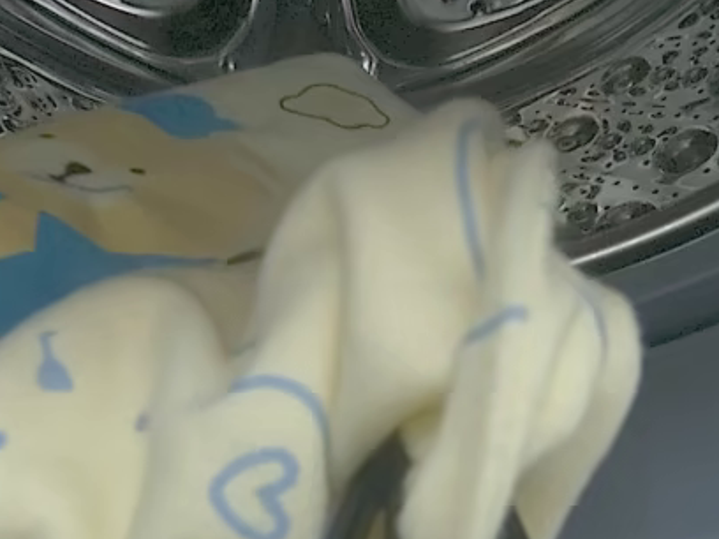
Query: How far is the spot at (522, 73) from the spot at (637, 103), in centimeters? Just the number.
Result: 7.1
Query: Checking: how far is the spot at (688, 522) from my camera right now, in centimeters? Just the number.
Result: 11.9
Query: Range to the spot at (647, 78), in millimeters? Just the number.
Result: 395
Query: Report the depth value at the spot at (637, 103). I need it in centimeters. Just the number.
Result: 39.0
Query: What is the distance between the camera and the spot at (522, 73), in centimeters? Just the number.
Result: 44.1
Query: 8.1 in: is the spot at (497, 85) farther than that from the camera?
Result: yes
